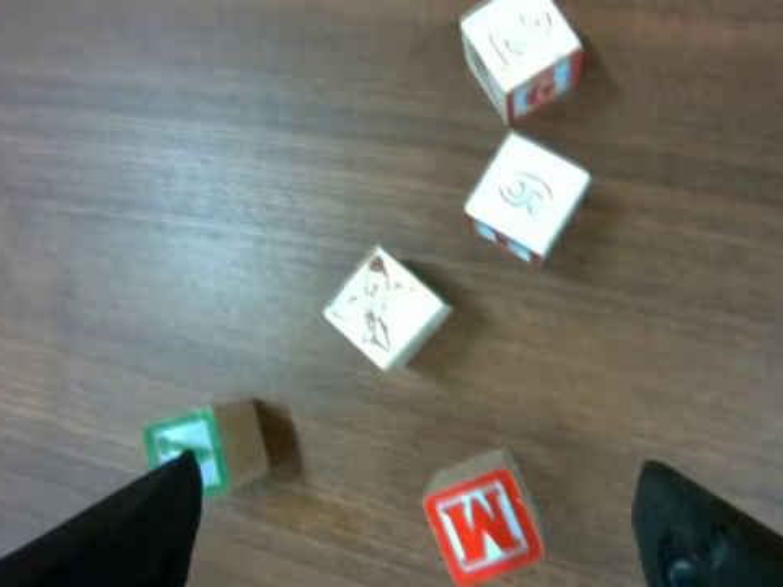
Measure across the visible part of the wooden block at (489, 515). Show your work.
Physical span: about 3.2 cm
Endpoints: (437, 537), (530, 499)
Span in the image = sqrt((530 - 437)^2 + (537 - 499)^2) = 100 px
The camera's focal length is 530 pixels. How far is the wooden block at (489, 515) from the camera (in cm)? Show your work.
Distance from the camera = focal length * physical span / span in the image = 530 * 3.2 / 100 = 17.0 cm
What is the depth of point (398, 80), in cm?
21.2
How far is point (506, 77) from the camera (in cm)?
17.4
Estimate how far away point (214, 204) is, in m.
0.222
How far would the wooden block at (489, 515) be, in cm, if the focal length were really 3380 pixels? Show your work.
Distance from the camera = focal length * physical span / span in the image = 3380 * 3.2 / 100 = 108.2 cm
